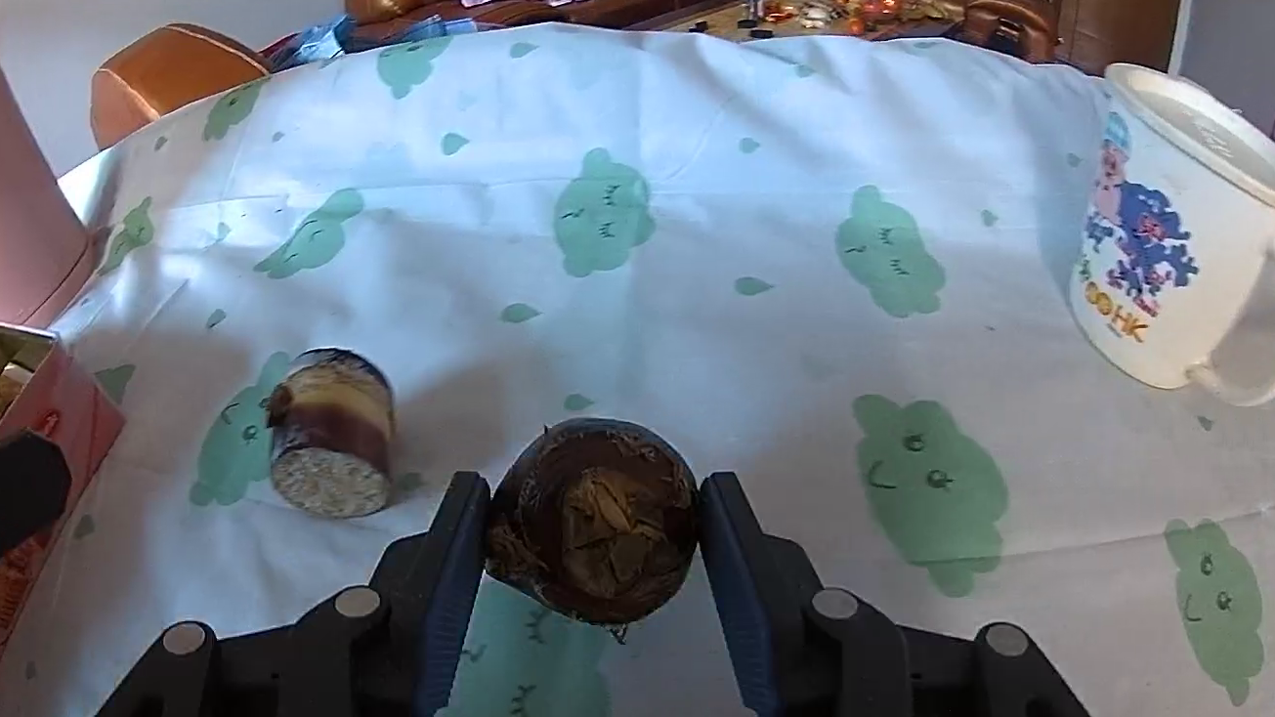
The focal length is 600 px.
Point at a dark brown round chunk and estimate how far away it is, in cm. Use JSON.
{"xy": [595, 531], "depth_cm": 10.4}
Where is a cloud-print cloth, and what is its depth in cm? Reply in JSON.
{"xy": [680, 265], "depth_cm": 22.7}
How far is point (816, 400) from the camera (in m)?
0.172
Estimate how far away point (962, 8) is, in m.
2.142
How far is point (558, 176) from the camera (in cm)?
26.9
